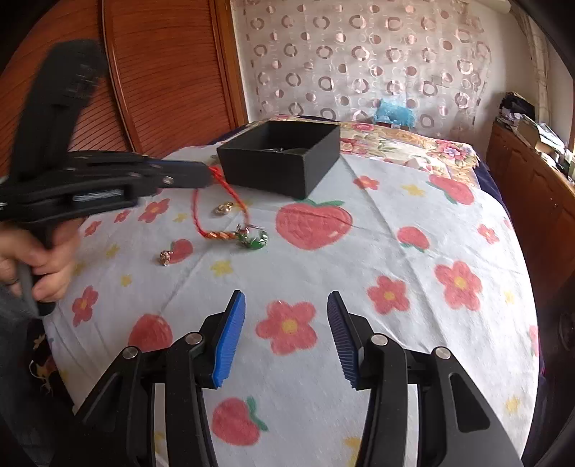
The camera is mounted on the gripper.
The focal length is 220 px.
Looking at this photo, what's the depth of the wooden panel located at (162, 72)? The estimated depth of the wooden panel located at (162, 72) from the camera is 66.7 cm.
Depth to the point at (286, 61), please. The point at (286, 61) appears at a camera distance of 154.7 cm.
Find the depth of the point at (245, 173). In camera coordinates, the point at (245, 173) has a depth of 26.4 cm.
